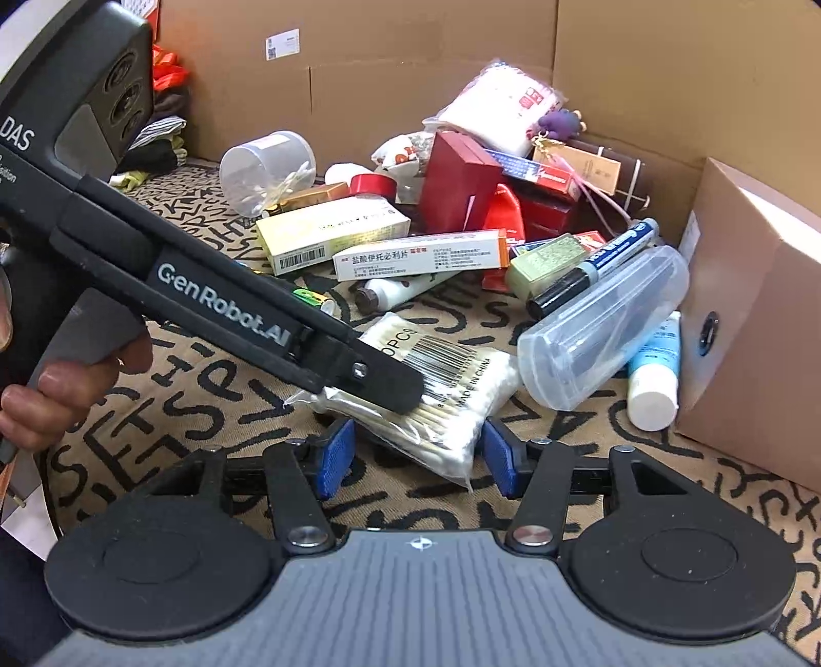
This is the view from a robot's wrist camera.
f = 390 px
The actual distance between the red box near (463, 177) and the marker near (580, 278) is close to twelve centimetres.
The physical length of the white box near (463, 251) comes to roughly twelve centimetres.
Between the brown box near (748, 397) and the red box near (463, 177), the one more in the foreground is the brown box.
